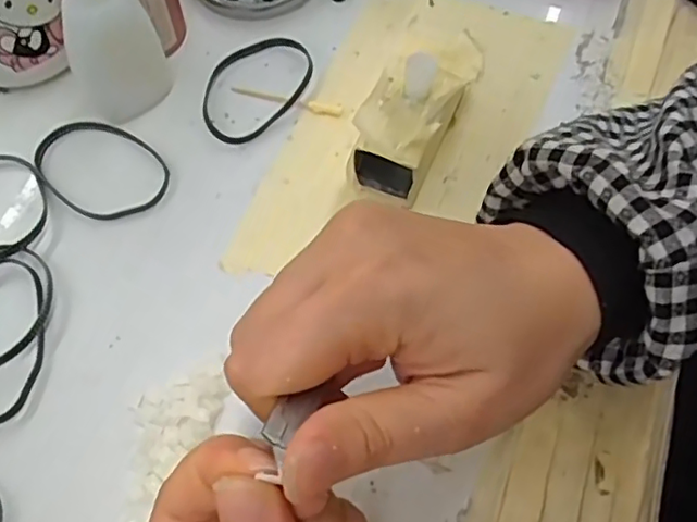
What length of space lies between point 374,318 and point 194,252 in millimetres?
154

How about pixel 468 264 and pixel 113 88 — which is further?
pixel 113 88

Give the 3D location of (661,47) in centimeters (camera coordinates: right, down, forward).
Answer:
(16.4, -11.2, 36.3)

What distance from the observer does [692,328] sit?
20.6 centimetres

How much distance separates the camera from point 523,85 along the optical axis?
35.5 cm

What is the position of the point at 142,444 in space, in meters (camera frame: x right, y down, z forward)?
(-0.082, 0.073, 0.263)

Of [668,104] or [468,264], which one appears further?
[668,104]

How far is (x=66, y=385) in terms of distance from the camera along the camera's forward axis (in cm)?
27.5

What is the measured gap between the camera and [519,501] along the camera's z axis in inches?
10.01

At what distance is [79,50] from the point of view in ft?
1.003

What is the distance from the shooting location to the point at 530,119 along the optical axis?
34.9cm

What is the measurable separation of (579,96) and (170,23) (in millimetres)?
214

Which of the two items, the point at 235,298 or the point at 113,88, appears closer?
the point at 235,298

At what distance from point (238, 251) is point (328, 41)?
0.441 feet

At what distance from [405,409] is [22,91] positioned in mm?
279

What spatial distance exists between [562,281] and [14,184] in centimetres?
25.6

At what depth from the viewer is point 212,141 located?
336 mm

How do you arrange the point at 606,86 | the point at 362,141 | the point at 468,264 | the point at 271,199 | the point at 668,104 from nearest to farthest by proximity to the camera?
the point at 468,264 < the point at 668,104 < the point at 362,141 < the point at 271,199 < the point at 606,86

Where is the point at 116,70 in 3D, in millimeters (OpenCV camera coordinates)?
(-111, -91, 321)

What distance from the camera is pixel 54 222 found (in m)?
0.311

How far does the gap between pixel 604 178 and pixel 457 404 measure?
8.8cm

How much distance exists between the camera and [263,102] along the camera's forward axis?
0.346 meters

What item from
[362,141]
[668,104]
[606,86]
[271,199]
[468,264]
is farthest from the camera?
[606,86]
